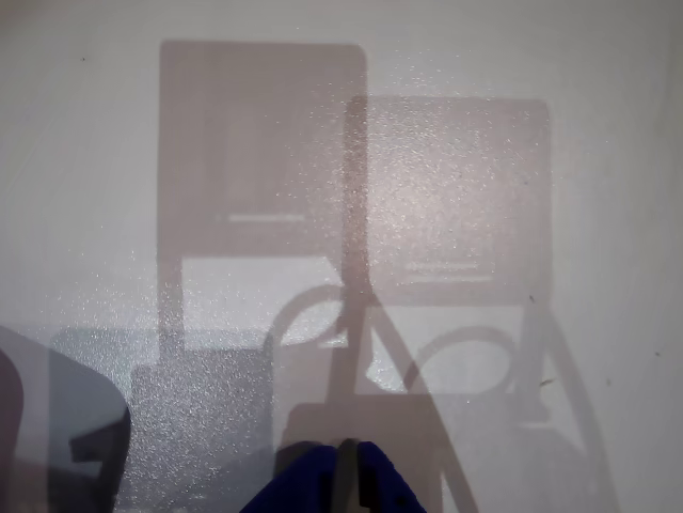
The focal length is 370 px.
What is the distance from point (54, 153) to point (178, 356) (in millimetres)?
48

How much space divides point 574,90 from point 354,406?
0.085 metres

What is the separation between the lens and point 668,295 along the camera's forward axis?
8.3 centimetres

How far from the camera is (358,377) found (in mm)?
78

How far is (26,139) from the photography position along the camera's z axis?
0.075 meters

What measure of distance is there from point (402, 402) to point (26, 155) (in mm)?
93

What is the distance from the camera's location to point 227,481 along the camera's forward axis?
0.076 m

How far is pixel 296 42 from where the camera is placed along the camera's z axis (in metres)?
0.079

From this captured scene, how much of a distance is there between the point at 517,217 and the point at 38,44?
4.23 inches

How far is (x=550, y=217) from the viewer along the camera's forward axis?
0.082 meters

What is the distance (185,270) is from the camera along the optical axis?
0.076 m

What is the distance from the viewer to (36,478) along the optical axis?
0.241ft

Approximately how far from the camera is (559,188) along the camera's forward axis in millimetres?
82

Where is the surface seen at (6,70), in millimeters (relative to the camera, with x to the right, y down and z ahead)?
(-69, -40, 75)

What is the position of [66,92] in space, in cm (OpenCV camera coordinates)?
(-5.6, -3.5, 7.6)

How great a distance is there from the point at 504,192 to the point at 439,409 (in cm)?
4.9

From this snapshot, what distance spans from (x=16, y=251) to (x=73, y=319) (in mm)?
18

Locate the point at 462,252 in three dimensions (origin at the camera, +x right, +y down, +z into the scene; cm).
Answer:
(2.7, -0.2, 8.0)
